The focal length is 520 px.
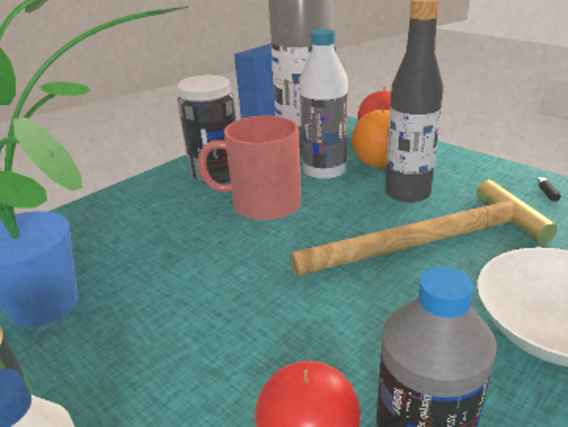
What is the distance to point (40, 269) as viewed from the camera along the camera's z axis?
456mm

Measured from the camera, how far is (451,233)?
559 mm

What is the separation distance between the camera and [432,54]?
57.1 centimetres

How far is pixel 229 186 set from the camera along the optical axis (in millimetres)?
651

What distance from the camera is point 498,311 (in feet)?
1.46

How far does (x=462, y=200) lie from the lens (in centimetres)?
64.5

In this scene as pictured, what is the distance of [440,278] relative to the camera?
0.957ft

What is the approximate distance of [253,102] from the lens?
2831 mm
